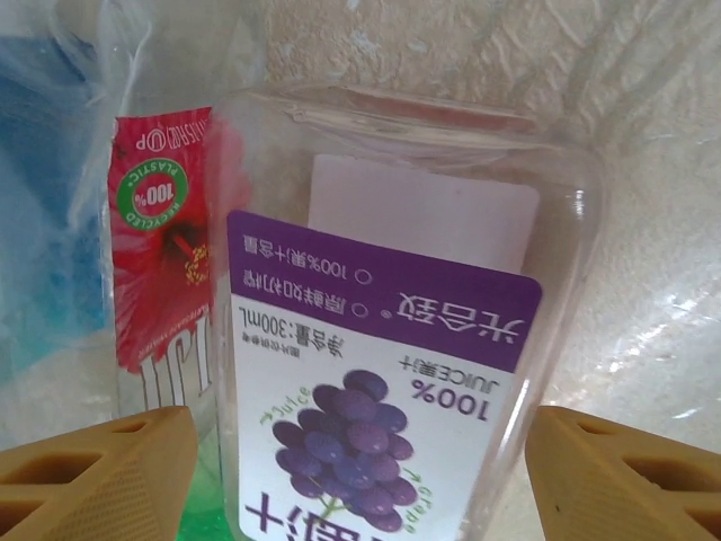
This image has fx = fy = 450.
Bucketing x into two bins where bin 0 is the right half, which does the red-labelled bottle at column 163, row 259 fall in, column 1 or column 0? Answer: column 1
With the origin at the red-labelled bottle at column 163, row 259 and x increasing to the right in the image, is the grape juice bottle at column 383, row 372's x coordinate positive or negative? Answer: positive
